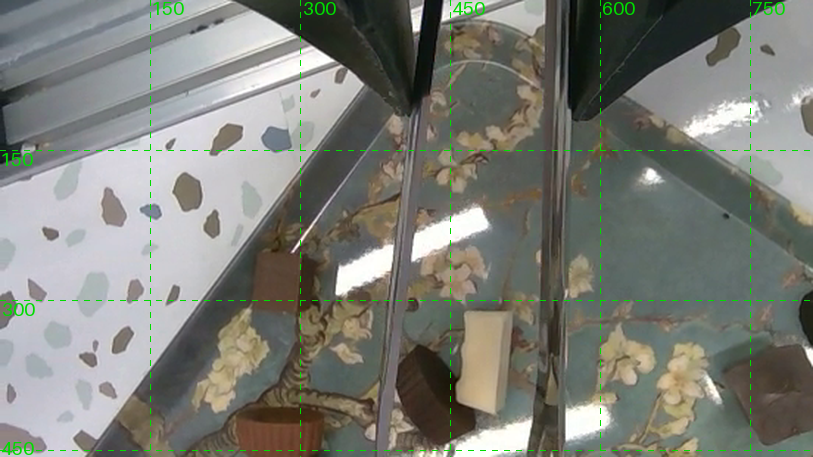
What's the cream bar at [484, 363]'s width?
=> 0.017 meters
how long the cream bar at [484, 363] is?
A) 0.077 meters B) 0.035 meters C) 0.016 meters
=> B
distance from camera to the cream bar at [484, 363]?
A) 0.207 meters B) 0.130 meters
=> A
